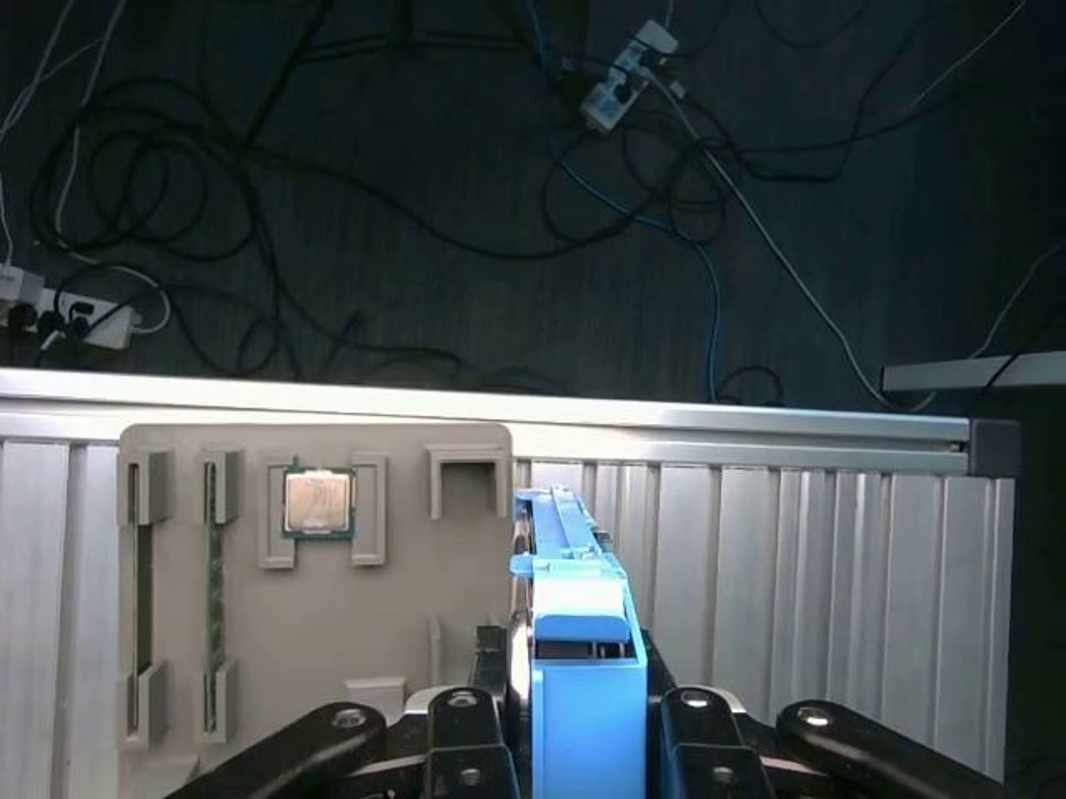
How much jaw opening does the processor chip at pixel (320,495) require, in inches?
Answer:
I'd estimate 1.3 inches.
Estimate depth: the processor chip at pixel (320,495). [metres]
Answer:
Around 0.348 metres.
